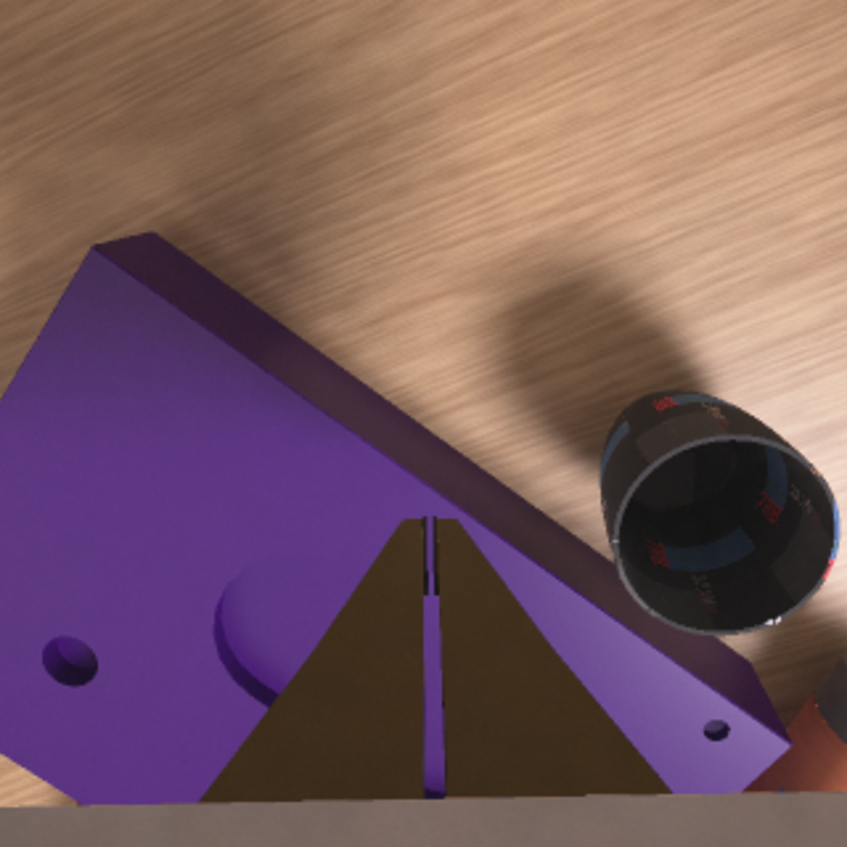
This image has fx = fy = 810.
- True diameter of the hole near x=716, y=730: 0.7 cm
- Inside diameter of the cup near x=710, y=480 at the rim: 4.5 cm
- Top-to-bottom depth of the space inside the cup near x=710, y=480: 5.3 cm
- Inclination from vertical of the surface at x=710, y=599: 2 deg
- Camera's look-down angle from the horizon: 71 deg
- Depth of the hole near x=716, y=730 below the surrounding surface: 0.4 cm
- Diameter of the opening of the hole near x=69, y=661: 1.6 cm
